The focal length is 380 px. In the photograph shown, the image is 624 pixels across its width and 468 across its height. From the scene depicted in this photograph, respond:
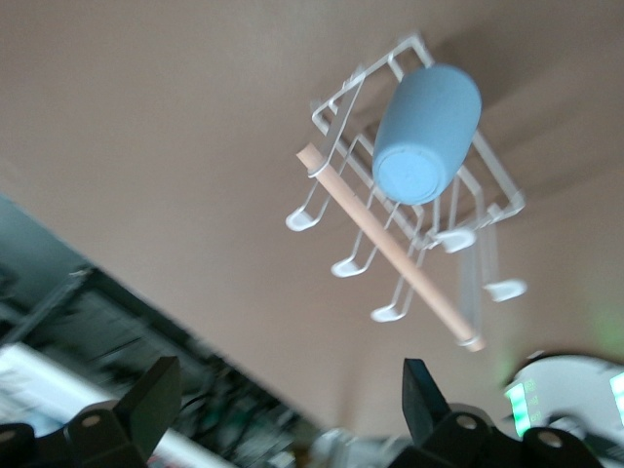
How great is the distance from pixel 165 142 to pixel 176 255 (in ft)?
0.791

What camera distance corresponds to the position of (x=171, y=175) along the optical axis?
21.91 inches

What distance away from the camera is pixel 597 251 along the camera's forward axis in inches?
17.66

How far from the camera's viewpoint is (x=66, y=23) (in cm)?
43.7

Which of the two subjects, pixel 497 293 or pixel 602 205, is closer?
pixel 497 293

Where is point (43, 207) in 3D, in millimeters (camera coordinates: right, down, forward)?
(-507, -58, 698)

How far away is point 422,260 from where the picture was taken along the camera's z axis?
53.2 centimetres

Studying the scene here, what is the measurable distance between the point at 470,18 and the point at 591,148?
0.179 m

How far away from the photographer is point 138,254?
719mm

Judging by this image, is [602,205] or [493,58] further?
[602,205]

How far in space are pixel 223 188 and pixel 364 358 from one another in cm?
44.1

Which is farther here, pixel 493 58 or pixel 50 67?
pixel 50 67

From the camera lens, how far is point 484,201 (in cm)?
44.3

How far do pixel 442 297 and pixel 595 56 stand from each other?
0.807ft

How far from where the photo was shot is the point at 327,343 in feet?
2.477

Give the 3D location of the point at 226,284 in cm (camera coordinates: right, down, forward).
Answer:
(-16.5, 8.6, 70.6)

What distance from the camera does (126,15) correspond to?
0.411m

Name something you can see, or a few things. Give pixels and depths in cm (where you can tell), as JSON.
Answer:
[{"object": "white wire cup holder", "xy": [336, 97]}, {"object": "light-blue cup", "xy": [426, 132], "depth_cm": 25.0}]
